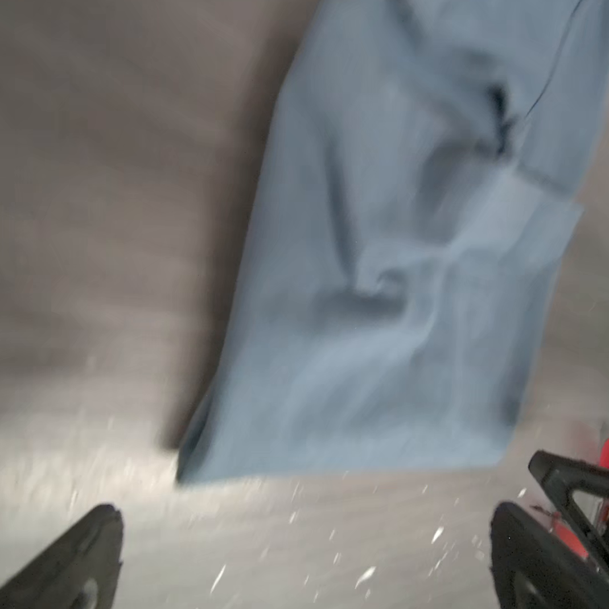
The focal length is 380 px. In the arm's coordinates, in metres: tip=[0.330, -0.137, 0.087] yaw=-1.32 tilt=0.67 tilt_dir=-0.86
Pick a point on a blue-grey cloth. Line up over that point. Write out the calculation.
Blue-grey cloth: at (437, 117)
Going straight down, the gripper lands at: (198, 425)
Offset right in the picture: about 0.124 m
Offset up in the picture: about 0.120 m
Picture right, in the arm's axes = (cos(yaw), sin(yaw)) = (cos(-1.32), sin(-1.32)) = (0.248, -0.969)
Picture up, in the arm's axes = (-sin(yaw), cos(yaw)) = (0.969, 0.248)
Move = offset right * picture right + offset up * picture up = 0.124 * (0.248, -0.969) + 0.120 * (0.969, 0.248) = (0.147, -0.090) m
New position = tip + move = (0.330, -0.137) + (0.147, -0.090) = (0.477, -0.227) m
Length of the move = sqrt(0.147^2 + (-0.090)^2) = 0.172 m
Lined up before moving (within 0.02 m)? 0.172 >= 0.02, so no
